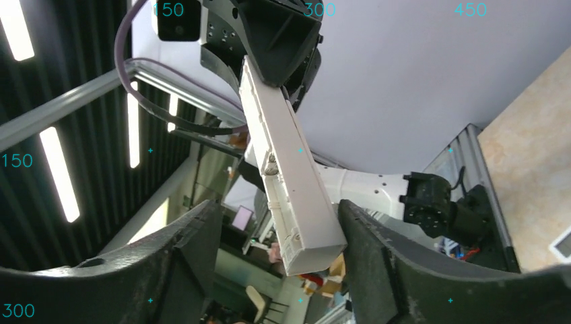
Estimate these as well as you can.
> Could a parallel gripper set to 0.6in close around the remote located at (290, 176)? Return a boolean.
false
